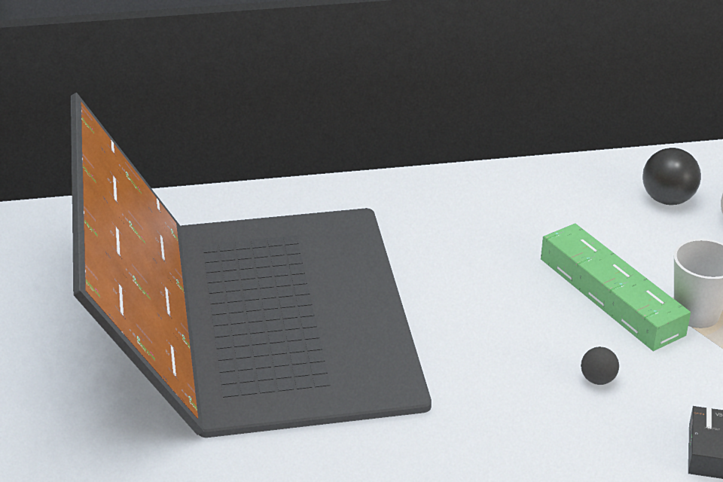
[request] Between the spot at (178, 168) and the box at (615, 287), what's closest to the camera?
[reply] The box at (615, 287).
[request] In this picture, how far from the camera is the laptop at (240, 303)?
[reply] 5.2 feet.
[request] The ball at (599, 365) — depth?
[reply] 4.8 feet.
[request] Work out how far the spot at (678, 286) is from the camera's viewpoint.
[reply] 5.1 feet.
[request] Distance of the spot at (178, 168) relative to the box at (615, 287)?
[reply] 2.4 feet.
[request] Let me know the depth of the spot at (320, 276).
[reply] 5.3 feet.
